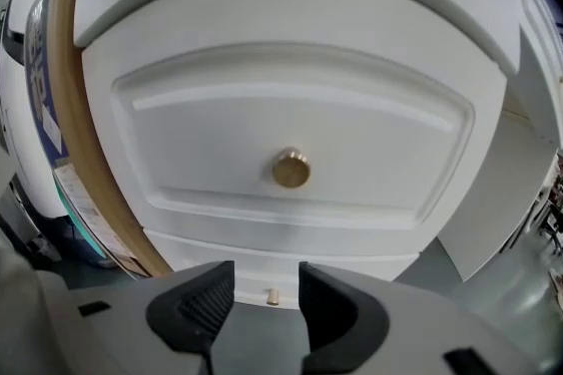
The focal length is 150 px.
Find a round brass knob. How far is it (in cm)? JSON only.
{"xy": [292, 170], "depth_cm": 7.2}
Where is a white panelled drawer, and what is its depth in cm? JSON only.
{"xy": [363, 136], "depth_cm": 7.8}
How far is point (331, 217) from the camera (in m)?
0.117
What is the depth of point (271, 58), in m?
0.063
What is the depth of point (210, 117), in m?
0.084
